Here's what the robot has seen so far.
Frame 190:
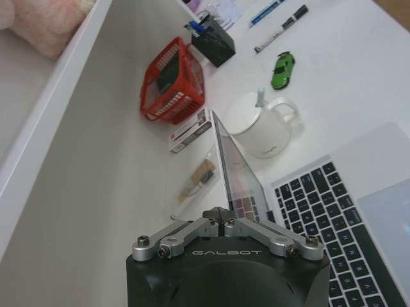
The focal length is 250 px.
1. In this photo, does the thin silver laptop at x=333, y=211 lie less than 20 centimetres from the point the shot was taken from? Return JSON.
{"result": false}
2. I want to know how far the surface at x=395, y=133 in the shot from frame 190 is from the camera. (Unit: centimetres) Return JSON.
{"result_cm": 33.8}
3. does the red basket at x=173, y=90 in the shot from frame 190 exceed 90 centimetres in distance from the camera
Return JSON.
{"result": false}
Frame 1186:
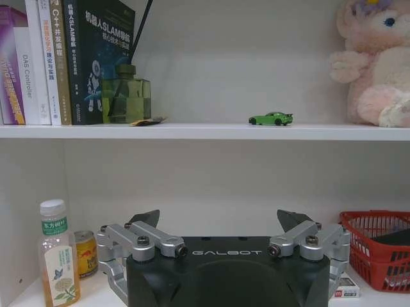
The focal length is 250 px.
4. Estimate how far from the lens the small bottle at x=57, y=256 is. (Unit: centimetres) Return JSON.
{"result_cm": 45.4}
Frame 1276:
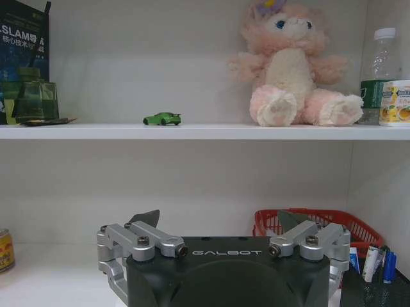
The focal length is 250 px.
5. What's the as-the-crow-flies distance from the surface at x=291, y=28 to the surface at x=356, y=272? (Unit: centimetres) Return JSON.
{"result_cm": 46.9}
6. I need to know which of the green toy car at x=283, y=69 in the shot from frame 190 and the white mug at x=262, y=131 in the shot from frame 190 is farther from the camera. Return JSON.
{"result": "green toy car"}
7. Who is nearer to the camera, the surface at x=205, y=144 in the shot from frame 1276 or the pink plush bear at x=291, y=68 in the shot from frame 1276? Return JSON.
{"result": "pink plush bear at x=291, y=68 in the shot from frame 1276"}
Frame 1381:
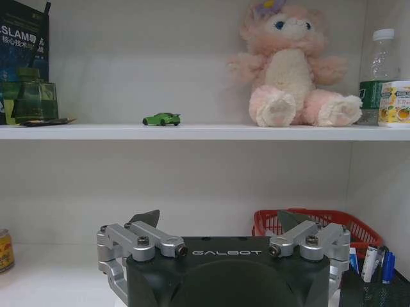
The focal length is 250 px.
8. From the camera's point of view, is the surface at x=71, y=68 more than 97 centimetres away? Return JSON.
{"result": false}
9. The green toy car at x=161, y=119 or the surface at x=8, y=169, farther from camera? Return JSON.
{"result": "surface at x=8, y=169"}
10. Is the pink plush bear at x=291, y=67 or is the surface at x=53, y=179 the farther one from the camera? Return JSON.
{"result": "surface at x=53, y=179"}
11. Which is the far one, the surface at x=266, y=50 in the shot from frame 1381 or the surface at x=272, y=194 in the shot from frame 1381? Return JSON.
{"result": "surface at x=272, y=194 in the shot from frame 1381"}
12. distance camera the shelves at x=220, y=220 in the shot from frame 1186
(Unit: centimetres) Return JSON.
{"result_cm": 67.9}
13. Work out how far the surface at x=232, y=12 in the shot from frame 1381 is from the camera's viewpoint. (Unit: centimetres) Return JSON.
{"result_cm": 59.2}
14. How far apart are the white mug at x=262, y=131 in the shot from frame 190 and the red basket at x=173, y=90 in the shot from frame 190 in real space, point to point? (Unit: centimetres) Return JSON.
{"result_cm": 31.2}
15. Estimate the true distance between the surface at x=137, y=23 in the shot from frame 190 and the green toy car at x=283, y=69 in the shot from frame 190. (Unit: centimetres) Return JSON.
{"result_cm": 47.8}
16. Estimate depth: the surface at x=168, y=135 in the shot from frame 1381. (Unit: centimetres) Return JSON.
{"result_cm": 40.6}
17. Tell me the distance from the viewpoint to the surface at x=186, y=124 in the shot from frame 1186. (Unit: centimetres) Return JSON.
{"result_cm": 53.3}
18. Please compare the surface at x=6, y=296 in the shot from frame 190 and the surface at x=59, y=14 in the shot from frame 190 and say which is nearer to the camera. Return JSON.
{"result": "surface at x=6, y=296 in the shot from frame 190"}
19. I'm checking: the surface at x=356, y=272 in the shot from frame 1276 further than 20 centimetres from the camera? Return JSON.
{"result": true}
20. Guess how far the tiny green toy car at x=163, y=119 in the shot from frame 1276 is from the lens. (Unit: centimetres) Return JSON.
{"result_cm": 46.8}
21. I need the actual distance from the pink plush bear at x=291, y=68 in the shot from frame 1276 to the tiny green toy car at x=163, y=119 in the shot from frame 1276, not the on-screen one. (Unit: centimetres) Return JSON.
{"result_cm": 27.1}
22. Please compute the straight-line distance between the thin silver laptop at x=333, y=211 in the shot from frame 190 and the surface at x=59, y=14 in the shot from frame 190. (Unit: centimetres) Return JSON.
{"result_cm": 56.1}
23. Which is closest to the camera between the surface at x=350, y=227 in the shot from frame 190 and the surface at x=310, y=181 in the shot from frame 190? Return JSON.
{"result": "surface at x=350, y=227 in the shot from frame 190"}
